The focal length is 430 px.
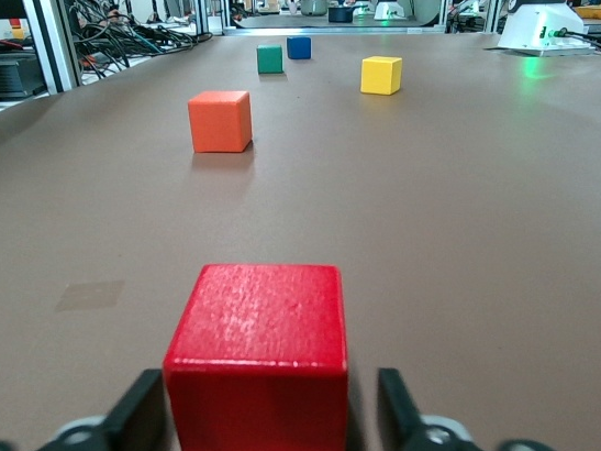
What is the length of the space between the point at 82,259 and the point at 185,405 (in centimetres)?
16.5

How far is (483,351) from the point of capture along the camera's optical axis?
180mm

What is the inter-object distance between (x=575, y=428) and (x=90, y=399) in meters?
0.175

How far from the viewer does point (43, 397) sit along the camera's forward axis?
0.161 metres

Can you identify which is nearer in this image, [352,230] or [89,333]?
[89,333]

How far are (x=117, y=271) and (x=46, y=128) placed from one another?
1.222 ft

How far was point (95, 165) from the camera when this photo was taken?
1.279 feet

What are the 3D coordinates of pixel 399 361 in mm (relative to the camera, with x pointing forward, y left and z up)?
(176, -41, -56)

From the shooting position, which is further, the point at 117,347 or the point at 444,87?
the point at 444,87

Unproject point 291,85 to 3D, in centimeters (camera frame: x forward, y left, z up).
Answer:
(73.9, 1.6, 24.4)

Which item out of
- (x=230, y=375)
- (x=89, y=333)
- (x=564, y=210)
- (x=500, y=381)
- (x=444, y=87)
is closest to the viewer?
(x=230, y=375)

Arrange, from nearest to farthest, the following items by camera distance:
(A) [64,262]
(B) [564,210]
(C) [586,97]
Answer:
(A) [64,262] → (B) [564,210] → (C) [586,97]

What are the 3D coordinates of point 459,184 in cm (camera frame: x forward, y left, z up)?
(34.1, -12.8, 3.3)

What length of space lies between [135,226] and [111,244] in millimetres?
26

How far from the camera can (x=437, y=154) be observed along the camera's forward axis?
1.331ft

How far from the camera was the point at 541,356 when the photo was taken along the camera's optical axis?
176 millimetres

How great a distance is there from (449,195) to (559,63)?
84.6cm

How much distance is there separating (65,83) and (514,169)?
645mm

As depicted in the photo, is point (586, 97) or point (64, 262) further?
point (586, 97)

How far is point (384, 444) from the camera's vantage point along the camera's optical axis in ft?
0.458

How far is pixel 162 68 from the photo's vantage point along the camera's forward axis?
3.096 ft

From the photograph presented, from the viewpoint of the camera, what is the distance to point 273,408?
0.385 ft

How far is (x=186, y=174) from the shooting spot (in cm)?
36.7
